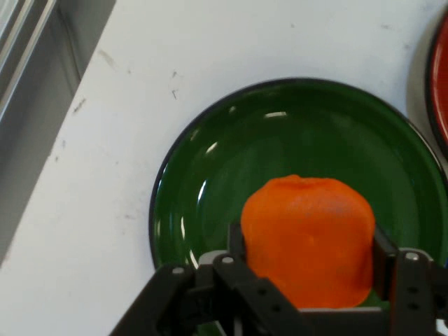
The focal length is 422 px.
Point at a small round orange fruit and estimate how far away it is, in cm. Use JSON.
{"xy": [308, 237], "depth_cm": 16.4}
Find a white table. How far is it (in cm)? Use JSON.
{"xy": [140, 84], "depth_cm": 39.8}
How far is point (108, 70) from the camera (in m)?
0.410
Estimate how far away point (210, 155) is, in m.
0.355
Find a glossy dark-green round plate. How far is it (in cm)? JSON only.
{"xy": [210, 175], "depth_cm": 35.5}
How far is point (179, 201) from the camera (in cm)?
35.1
